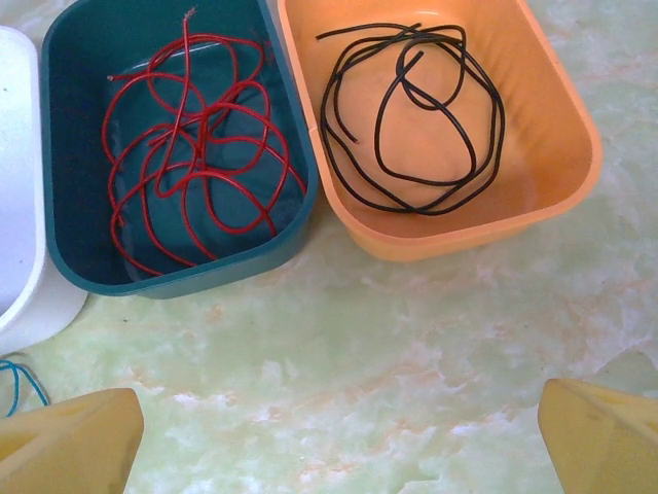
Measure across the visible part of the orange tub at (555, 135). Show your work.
Real size ≈ 16.3 cm
Edges: (312, 141), (564, 73)
Apparent size = √((564 - 312)² + (141 - 73)²) = 261 px
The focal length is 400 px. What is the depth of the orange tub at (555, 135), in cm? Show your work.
Depth = focal length · real size / apparent size = 400 · 16.3 / 261 = 25.0 cm
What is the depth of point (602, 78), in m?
0.322
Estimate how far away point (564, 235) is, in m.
0.280
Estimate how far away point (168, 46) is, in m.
0.337
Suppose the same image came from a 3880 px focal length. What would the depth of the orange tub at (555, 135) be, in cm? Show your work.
Depth = focal length · real size / apparent size = 3880 · 16.3 / 261 = 242.3 cm
